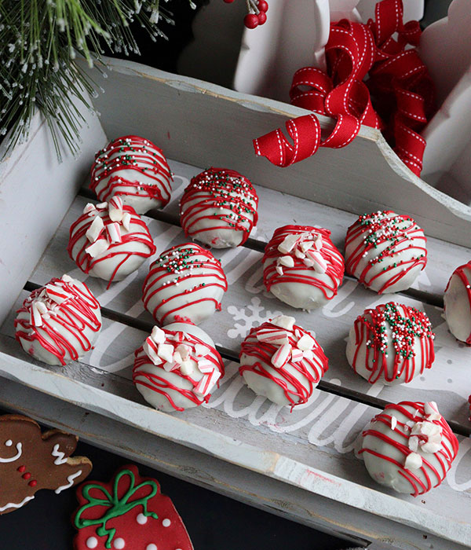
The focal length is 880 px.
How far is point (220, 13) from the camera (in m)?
0.43
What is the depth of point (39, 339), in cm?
38.7
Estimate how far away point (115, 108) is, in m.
0.44
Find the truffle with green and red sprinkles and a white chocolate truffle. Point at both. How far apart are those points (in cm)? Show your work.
Truffle with green and red sprinkles: pixel (391, 343), depth: about 38.9 cm
White chocolate truffle: pixel (409, 447), depth: about 37.0 cm
Difference across the image: about 4.2 cm
Depth difference = 38.9 - 37.0 = 1.9 cm
Total distance = sqrt(difference across the image^2 + depth difference^2) = sqrt(4.2^2 + 1.9^2) = 4.6 cm
